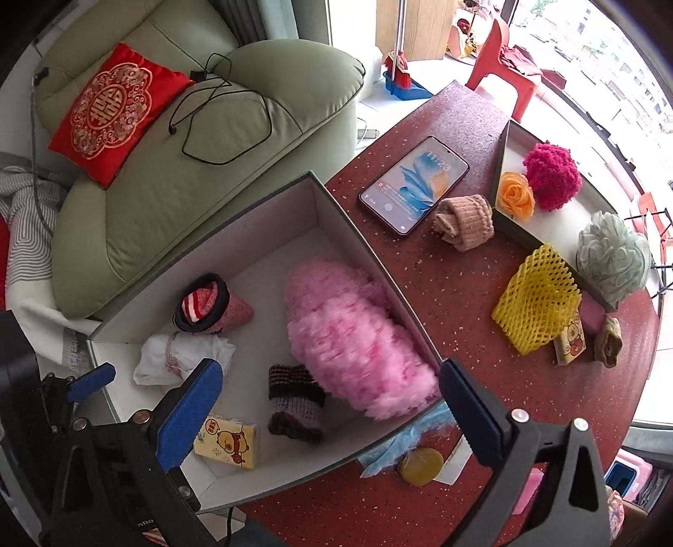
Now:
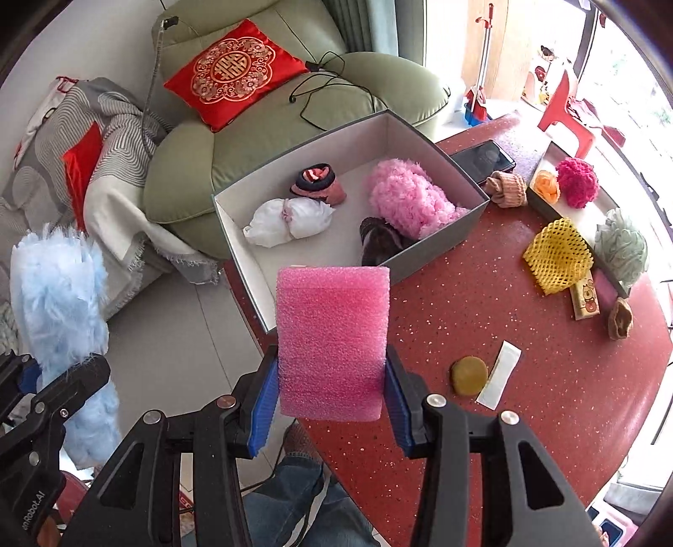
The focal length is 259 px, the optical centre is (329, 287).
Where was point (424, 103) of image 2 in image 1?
[333, 92]
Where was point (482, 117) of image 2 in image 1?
[405, 84]
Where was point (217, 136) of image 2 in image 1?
[108, 194]
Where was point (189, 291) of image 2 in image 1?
hidden
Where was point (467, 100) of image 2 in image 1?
[386, 68]
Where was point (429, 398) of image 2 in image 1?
on the gripper
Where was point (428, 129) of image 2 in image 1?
[343, 119]
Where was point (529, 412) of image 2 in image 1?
hidden
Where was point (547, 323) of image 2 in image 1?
[525, 385]
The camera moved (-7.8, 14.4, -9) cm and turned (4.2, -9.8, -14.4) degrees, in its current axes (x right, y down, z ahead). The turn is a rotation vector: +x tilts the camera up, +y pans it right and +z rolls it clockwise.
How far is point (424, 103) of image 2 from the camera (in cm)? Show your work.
In image 1: (333, 92)
Lens distortion: too large to triangulate
Depth ≈ 54.3 cm
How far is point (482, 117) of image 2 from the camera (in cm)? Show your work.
In image 1: (405, 84)
Lens distortion: too large to triangulate
Depth ≈ 94.7 cm
